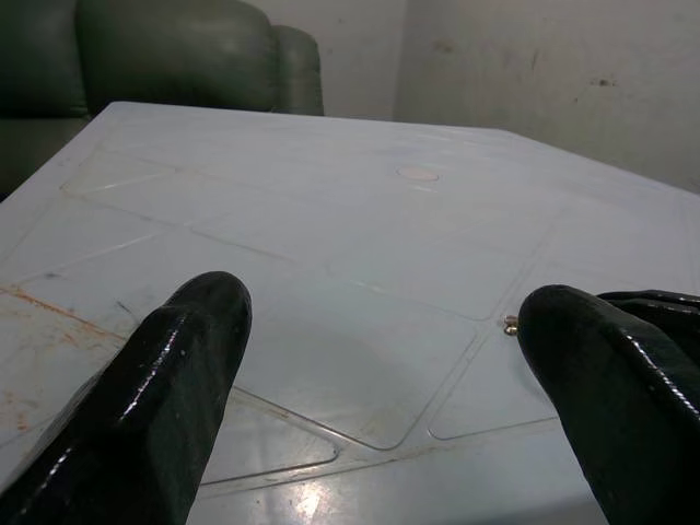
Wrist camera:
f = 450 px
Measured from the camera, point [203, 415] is 3.0 inches away.
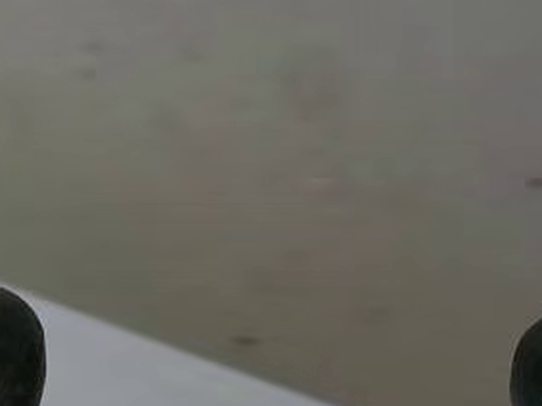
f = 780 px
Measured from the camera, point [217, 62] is 29.2 inches away.
